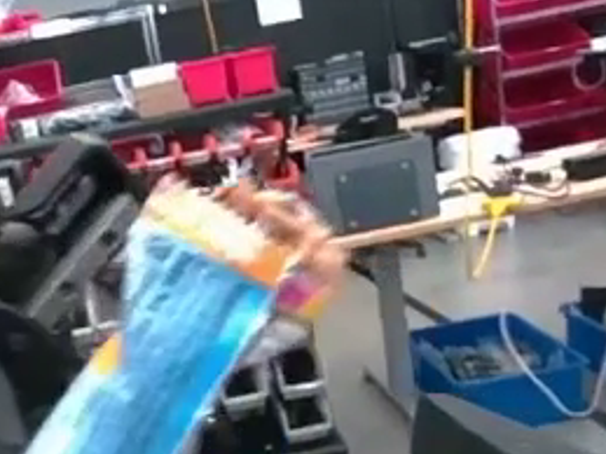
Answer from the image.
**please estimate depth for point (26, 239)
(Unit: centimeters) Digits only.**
21.6

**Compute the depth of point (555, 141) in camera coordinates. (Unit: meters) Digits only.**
5.223

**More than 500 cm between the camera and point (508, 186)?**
No.

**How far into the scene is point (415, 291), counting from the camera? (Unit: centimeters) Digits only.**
388.9

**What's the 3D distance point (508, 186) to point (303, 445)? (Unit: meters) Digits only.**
1.032

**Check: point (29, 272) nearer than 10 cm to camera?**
No.

